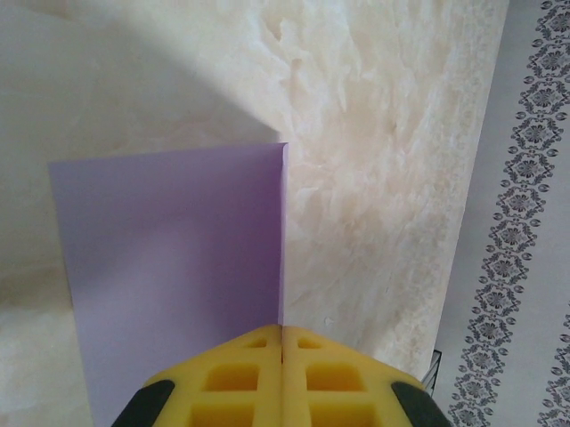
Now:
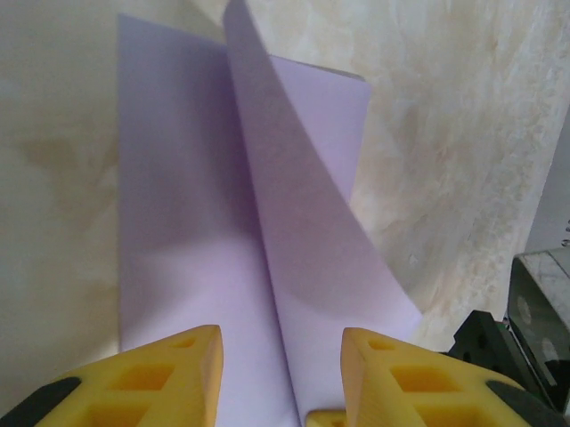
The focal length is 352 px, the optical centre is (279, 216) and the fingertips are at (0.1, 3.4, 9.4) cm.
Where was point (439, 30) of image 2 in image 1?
[337, 126]
